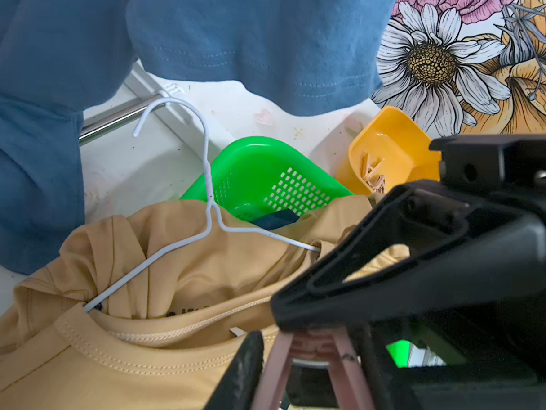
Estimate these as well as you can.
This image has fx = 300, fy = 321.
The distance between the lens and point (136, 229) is 24.0 cm.
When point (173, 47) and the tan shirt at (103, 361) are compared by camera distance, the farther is the tan shirt at (103, 361).
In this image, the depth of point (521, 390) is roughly 8.1 cm.
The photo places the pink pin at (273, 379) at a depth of 8.3 cm.
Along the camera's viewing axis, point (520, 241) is 7.6 cm out.
